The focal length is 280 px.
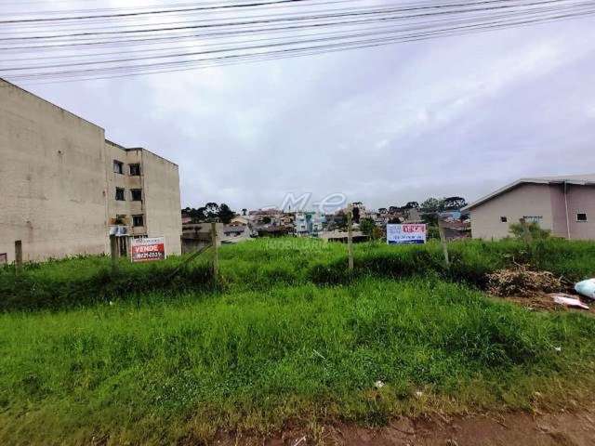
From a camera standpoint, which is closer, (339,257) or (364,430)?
(364,430)

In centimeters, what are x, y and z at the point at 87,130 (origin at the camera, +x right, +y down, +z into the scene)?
(-1618, -714, 2138)

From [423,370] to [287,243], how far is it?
722cm

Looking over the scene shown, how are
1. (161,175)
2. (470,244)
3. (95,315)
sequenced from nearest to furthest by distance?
1. (95,315)
2. (470,244)
3. (161,175)

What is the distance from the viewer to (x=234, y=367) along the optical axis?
3027 millimetres

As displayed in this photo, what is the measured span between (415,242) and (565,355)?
11.0 feet

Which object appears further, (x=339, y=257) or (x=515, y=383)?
(x=339, y=257)

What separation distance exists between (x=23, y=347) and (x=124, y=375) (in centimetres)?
193

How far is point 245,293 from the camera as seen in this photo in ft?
18.4

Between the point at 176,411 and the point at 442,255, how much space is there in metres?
5.73

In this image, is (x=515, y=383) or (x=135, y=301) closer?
(x=515, y=383)

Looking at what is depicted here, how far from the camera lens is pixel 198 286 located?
585 centimetres

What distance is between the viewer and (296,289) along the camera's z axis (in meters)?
5.49

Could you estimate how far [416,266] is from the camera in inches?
239

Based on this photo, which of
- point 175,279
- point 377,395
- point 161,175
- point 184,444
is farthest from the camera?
point 161,175

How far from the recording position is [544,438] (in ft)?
7.00

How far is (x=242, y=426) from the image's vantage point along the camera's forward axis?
2.26m

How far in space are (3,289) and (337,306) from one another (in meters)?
6.59

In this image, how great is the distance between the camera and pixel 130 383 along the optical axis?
2801 mm

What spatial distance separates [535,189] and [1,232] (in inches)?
1181

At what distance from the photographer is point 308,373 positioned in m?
2.85

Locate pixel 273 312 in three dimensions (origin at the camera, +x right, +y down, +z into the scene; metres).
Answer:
(-0.37, 1.41, 4.36)

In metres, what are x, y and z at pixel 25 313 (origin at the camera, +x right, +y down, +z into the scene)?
(-5.16, 1.72, 5.25)
